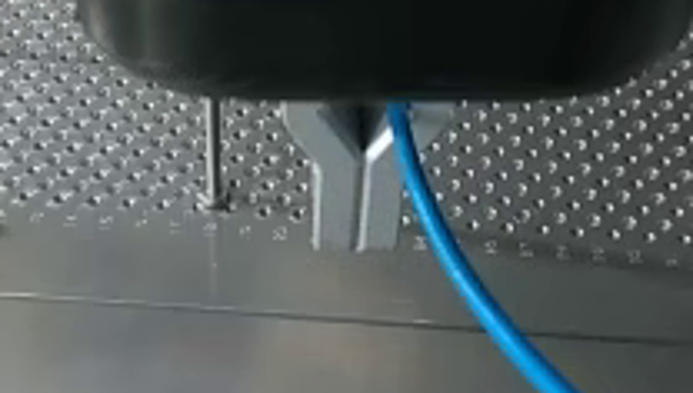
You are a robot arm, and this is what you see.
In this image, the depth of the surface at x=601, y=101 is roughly 66.8 centimeters.
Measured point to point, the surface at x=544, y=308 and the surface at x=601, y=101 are 17.5 centimeters apart.
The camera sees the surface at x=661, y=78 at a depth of 68.7 centimeters.
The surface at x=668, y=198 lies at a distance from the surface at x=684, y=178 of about 2.2 centimeters.
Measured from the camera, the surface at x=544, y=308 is 55.7 centimeters away.
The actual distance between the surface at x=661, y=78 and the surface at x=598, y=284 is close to 18.7 centimeters.
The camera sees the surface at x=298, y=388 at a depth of 51.2 centimeters.
